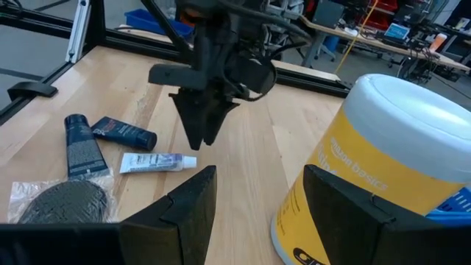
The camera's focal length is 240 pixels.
If you cut the photo in half but wanted to keep the tall yellow wipes canister, which half would you throw away, left or right? Format: JSON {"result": "left"}
If a tool must reach the tall yellow wipes canister from the side not facing the white tube, is that left or right, from the camera's view? Format: JSON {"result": "right"}
Making a collage where they overlap and the real depth order is kept, which of the dark cap @ (146,139) or the tall yellow wipes canister goes in front? Format: JSON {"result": "the tall yellow wipes canister"}
Which vertical edge of the picture, left or right, is furthest from the white tube? Format: JSON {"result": "right"}
Would the tall yellow wipes canister need a longer hook than the white tube to pull it in to the camera? Format: JSON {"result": "no"}
